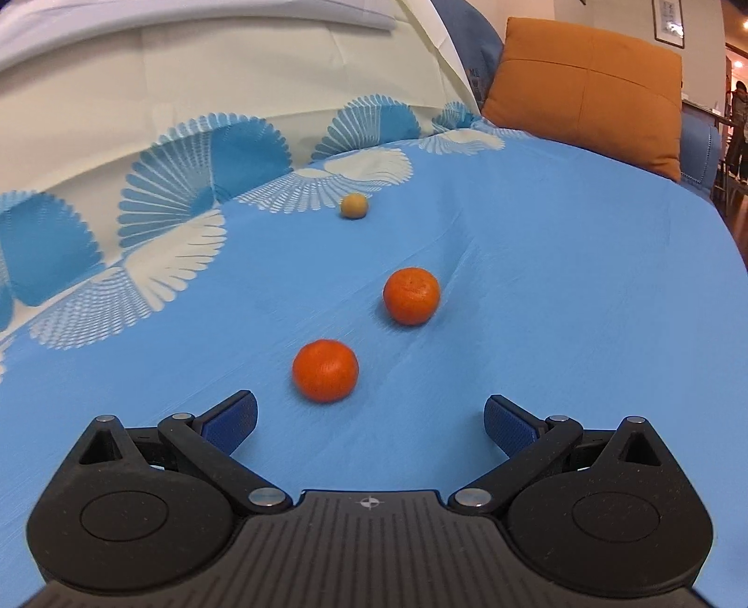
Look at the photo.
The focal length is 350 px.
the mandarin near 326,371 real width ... 3.5 cm
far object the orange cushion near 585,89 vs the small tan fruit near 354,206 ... The orange cushion
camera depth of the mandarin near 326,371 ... 17.0 cm
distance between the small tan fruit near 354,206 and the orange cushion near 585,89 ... 69.3 cm
